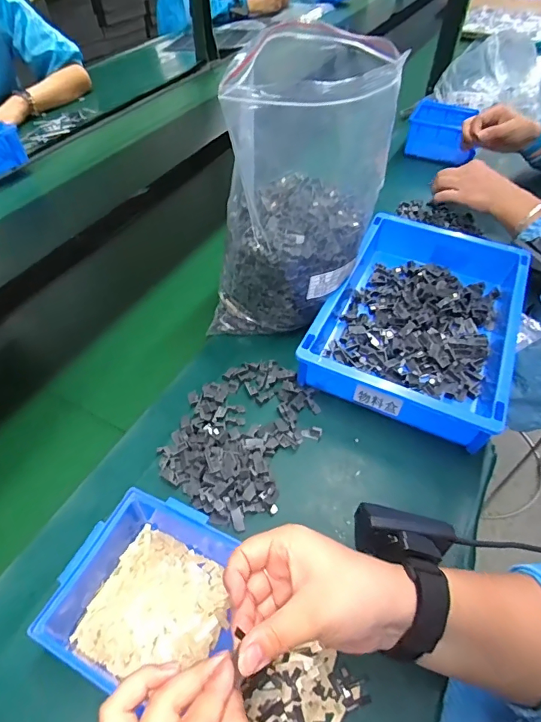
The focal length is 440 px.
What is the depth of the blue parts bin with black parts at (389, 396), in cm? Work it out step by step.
Edge pixels: (302, 338), (506, 420)
Physical size: about 27.0 cm
Size in pixels = sqrt((506 - 302)^2 + (420 - 338)^2) = 220 px
Depth = focal length * physical size / size in pixels = 440 * 27.0 / 220 = 54.0 cm
